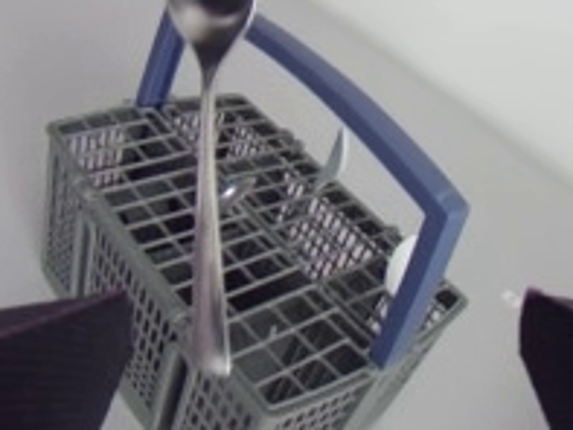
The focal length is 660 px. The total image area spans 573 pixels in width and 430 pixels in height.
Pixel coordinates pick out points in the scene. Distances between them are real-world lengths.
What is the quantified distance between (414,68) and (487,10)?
0.467 feet

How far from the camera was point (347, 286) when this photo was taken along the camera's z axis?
0.337 meters

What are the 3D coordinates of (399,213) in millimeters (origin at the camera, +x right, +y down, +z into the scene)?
(106, -1, 617)

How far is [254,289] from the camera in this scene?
0.317m

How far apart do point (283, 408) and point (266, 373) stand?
0.019 metres

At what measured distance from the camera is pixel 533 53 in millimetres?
761

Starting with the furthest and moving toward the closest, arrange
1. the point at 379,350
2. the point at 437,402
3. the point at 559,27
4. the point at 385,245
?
the point at 559,27
the point at 437,402
the point at 385,245
the point at 379,350

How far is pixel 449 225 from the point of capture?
0.836 feet

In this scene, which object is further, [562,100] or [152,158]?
[562,100]

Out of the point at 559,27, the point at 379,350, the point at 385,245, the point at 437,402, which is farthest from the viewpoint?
the point at 559,27

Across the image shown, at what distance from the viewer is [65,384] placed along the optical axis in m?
0.083

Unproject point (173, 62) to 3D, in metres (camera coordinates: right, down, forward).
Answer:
(-0.067, -0.088, 0.377)

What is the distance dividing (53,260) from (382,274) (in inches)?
8.31

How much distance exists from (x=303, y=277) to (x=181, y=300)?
6.6 cm

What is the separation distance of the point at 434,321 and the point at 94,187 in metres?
0.190

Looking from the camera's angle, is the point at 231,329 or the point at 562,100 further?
the point at 562,100

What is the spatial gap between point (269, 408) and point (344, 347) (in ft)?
0.175

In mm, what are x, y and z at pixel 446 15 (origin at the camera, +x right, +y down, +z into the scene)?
(212, -264, 835)

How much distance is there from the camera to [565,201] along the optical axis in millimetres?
731

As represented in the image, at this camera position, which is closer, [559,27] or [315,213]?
[315,213]

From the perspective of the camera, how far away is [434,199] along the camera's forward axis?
25.5 cm

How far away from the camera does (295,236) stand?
0.362m

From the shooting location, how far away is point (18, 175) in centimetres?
49.9
